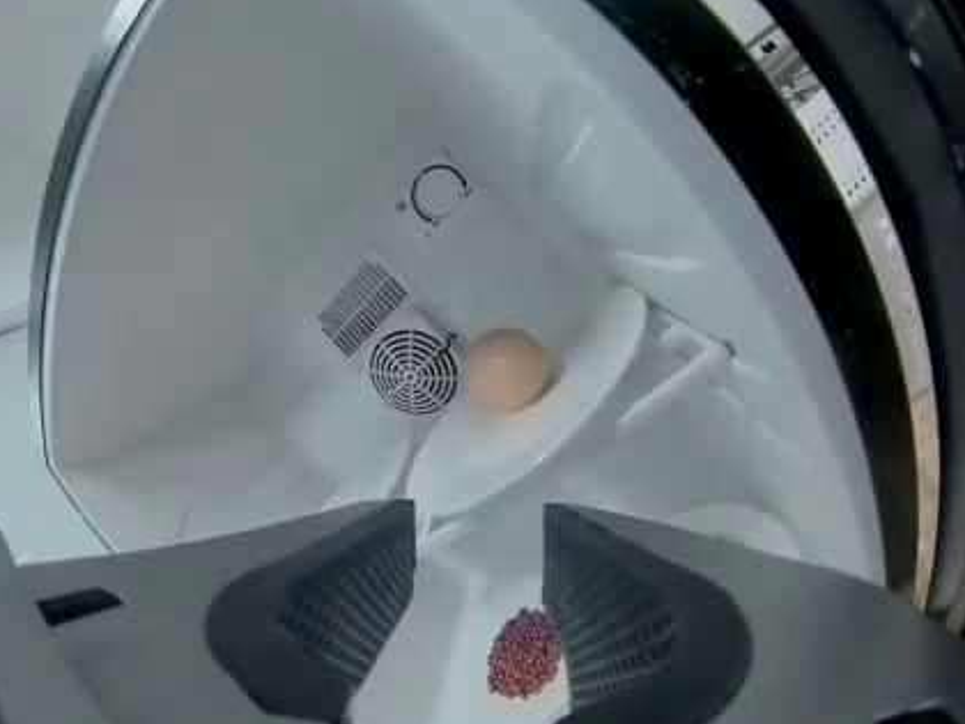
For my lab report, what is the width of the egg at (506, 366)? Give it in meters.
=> 0.041 meters
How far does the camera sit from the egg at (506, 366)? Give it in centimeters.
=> 16.4 centimeters
